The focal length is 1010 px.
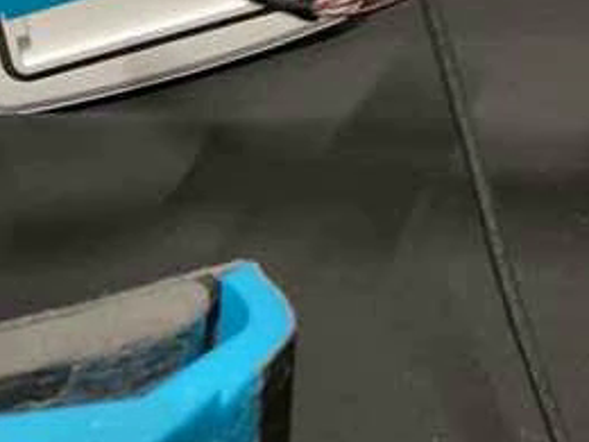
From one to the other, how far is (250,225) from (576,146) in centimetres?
15.0

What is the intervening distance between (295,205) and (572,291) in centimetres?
12.8

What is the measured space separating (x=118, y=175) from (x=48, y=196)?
0.038 metres

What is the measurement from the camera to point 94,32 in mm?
594

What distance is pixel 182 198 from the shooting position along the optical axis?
1.602 feet

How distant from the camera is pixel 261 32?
2.062 feet

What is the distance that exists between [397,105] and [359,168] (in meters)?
0.069

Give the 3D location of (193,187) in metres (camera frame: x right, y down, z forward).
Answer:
(-0.049, -0.017, 0.496)

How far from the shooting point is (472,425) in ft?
1.110

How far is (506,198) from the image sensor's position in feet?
1.489

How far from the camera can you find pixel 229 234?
1.491ft

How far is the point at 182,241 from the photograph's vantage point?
0.453 meters

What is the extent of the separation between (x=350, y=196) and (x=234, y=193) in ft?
0.181

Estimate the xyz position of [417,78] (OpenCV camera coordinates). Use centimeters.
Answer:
(6.6, -7.8, 57.3)

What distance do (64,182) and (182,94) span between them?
0.114 metres

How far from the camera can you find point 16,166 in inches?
21.30

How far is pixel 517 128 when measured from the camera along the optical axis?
507 millimetres

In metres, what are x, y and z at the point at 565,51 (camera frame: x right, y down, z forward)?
(0.141, -0.091, 0.576)
